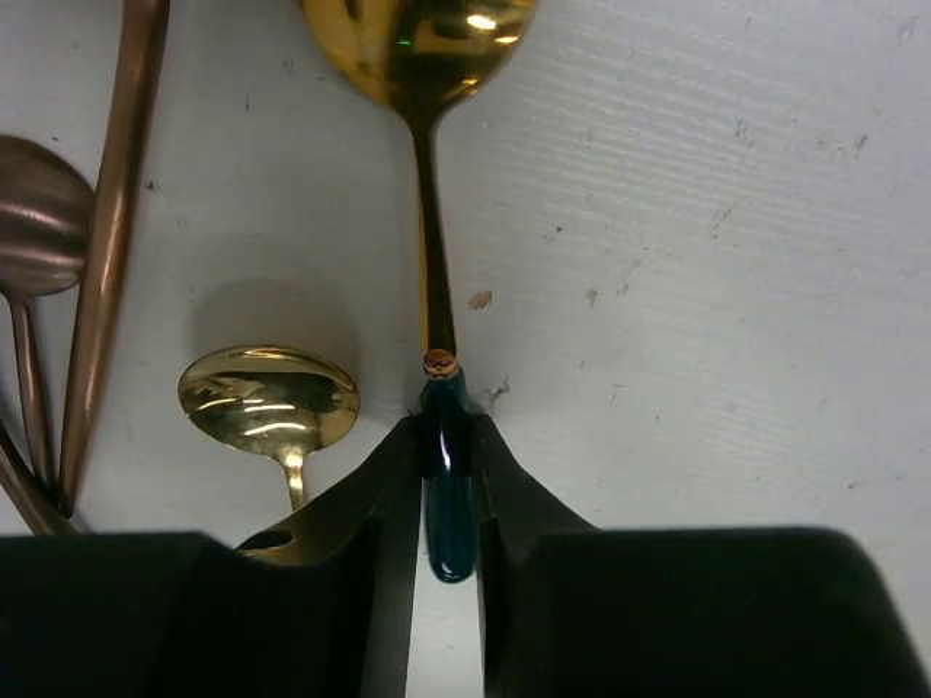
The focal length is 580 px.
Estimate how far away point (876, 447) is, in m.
0.153
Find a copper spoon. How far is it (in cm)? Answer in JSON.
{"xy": [47, 199], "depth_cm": 11.1}
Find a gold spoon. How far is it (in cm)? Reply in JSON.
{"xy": [280, 403], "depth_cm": 13.7}
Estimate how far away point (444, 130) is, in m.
0.106
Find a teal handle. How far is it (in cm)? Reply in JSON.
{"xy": [447, 422], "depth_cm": 14.0}
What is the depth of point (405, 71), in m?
0.097
